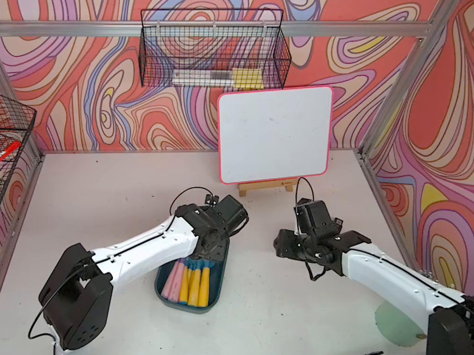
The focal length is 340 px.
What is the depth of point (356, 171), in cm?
119.9
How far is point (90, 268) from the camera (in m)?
0.51
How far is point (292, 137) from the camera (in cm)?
105.1
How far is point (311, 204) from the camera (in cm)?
71.2
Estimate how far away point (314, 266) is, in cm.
95.7
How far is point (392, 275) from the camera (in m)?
0.53
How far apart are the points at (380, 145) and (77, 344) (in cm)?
115.5
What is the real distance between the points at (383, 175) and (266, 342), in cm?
73.2
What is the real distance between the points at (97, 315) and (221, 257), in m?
0.36
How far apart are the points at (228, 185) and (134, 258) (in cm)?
60.8
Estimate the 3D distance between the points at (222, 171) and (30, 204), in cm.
61.4
